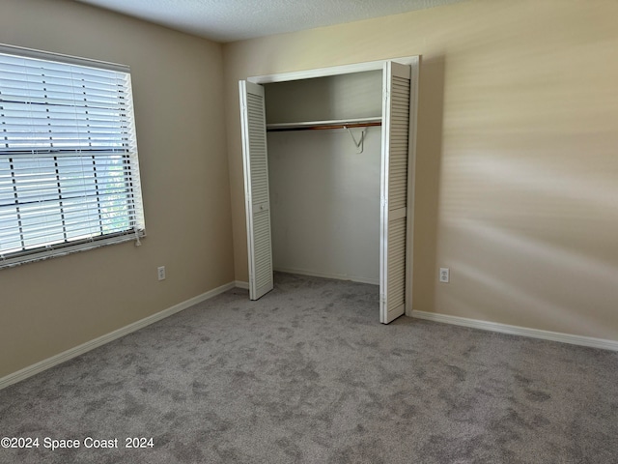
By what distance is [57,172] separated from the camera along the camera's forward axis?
289 cm

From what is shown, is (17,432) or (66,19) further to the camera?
(66,19)

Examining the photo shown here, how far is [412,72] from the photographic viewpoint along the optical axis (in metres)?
3.34

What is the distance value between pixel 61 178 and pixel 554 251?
3498 mm

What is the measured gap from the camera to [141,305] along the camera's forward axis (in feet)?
11.8

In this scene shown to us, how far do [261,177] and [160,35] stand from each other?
4.77ft

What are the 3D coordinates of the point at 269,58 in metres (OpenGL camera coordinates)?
(-0.36, 1.62, -3.99)

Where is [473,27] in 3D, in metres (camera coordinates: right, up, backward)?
(1.20, 1.48, -3.11)

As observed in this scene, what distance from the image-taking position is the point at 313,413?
2.34 meters

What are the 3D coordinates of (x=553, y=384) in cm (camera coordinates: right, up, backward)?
(147, -92, -257)

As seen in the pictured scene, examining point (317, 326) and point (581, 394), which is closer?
point (581, 394)

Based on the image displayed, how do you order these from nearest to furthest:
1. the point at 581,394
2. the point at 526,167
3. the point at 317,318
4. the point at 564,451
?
the point at 564,451 → the point at 581,394 → the point at 526,167 → the point at 317,318

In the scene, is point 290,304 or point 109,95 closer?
point 109,95

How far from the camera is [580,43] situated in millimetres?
2811

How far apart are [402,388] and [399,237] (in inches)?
51.7

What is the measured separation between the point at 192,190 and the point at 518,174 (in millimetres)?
2753

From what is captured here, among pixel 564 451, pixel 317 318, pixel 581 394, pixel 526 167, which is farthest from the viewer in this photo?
pixel 317 318

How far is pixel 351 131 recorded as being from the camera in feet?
14.5

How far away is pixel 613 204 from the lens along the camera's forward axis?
286cm

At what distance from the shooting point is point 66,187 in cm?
295

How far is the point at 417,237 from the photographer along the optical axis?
3561mm

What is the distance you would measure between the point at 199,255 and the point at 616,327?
3439 mm

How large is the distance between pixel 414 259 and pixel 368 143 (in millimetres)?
1399
